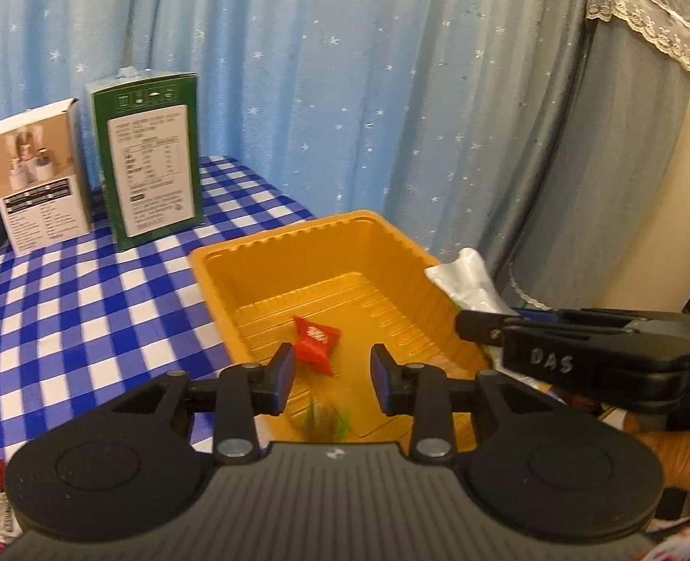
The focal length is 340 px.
How far off is the red snack packet located at <313, 344> from whoever took this picture? (in centimeters) Answer: Maybe 26.6 centimetres.
Which object has the greater depth, the green box located at <148, 158> or the blurred greenish snack located at <320, 419>? Answer: The green box is deeper.
What's the distance from my viewpoint to the blue checked tablecloth located at <94, 307>? (in centimeters) Answer: Estimated at 28.0 centimetres.
Depth to the yellow tray located at <271, 272>, please. (in centimeters) Answer: It's roughly 32.9 centimetres from the lens.
What is the depth value of the star-patterned curtain located at <343, 94>? (in centimeters) Answer: About 68.9 centimetres from the camera.
Is the spot at <308, 93> at a shallower depth than the spot at <313, 222>? Answer yes or no. Answer: No.
Based on this photo, what's the distance between the blue checked tablecloth located at <94, 307> and the yellow tray located at <271, 272>? (in centimeters) Answer: Somewhere around 19.6 centimetres.
please estimate depth for the spot at <142, 207>
(in centimeters) Answer: Roughly 34.5 centimetres from the viewpoint.
